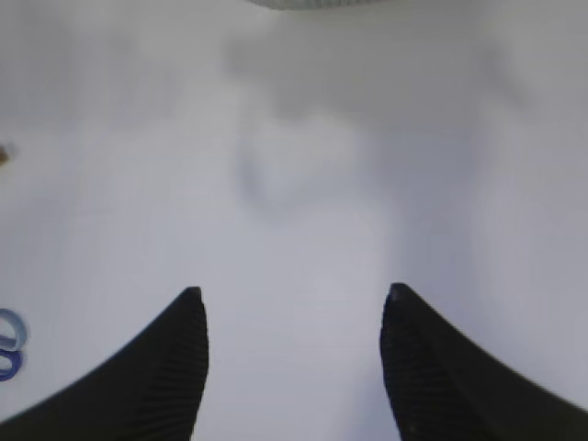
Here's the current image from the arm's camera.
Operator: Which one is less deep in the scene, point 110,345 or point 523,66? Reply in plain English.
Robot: It's point 523,66.
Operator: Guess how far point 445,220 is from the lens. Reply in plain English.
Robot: Close to 0.284 m.
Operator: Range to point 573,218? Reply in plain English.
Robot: Point 573,218 sits about 0.274 m away.
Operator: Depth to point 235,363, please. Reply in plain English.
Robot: Estimated at 0.314 m.
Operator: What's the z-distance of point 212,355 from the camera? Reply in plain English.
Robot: Approximately 0.315 m.
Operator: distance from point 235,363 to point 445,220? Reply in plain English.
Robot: Around 0.171 m, point to point.
